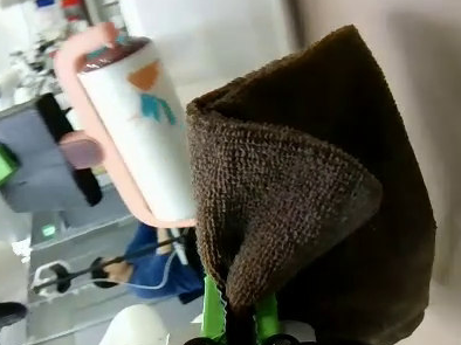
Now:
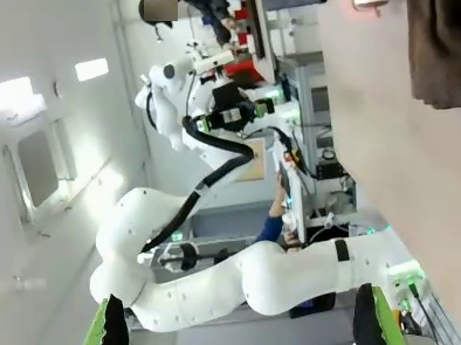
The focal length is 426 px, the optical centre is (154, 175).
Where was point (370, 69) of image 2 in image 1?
hidden
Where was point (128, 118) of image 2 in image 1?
out of view
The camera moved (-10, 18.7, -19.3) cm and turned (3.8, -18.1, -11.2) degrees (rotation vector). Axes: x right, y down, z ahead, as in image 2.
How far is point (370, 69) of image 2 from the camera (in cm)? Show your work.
Match in image 1: hidden, so can't triangulate
Depth by eye ≈ 58.2 cm
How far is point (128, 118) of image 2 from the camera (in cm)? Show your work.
Match in image 1: out of view, so can't triangulate
Depth by eye ≈ 534.6 cm
